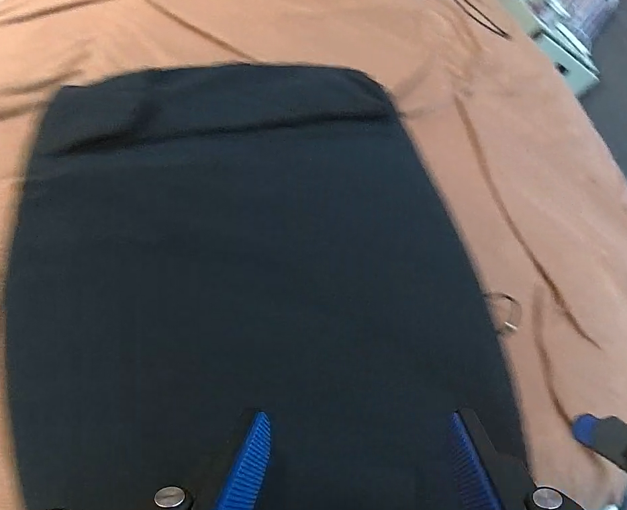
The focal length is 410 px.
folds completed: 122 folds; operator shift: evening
Estimate the distance between the camera and the surface at 578,322. I need it in metres. Leave out the unit.

0.334

Tell me the distance from the viewpoint to the point at 566,45. I need it in metres. Leave out the unit.

1.200

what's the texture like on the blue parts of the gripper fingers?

the blue parts have a row of fine ridges on them.

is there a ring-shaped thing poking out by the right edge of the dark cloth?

yes, there is

How far is the surface at 182,196 from the point at 566,45 (metres)? Leave out the unit.

1.610

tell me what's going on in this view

a dark piece of fabric is laid out on a wrinkled tan cloth, with a fold across its top end. gripper fingers with blue pads come in from the bottom, and another blue-tipped piece shows at the right. some pale items sit off in the top right corner.

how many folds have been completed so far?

122 folds have been completed.

depth of the surface at 607,289 relative to the surface at 21,375, how much more
I need it in metres. Leave out the unit.

0.251

